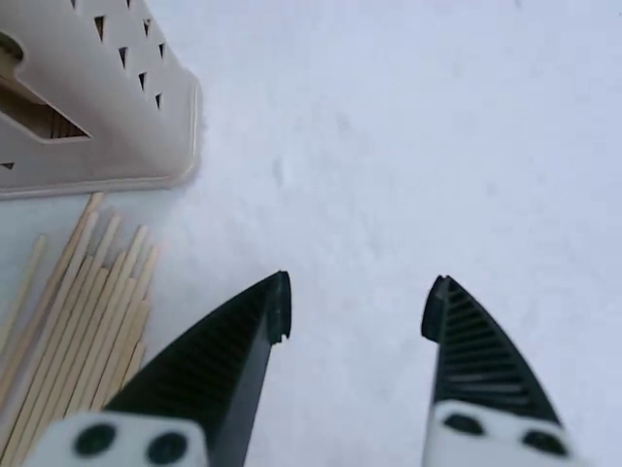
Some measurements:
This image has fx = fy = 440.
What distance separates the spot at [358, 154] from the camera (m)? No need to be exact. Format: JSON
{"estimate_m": 0.24}
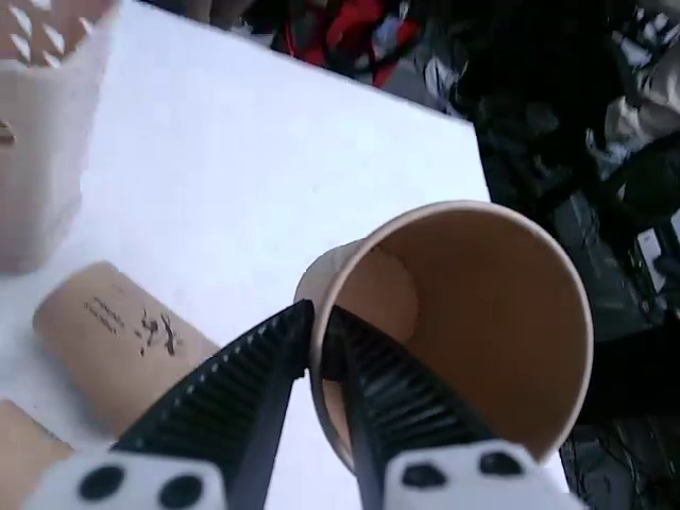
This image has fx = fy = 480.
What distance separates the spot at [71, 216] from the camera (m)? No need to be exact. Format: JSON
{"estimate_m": 0.30}
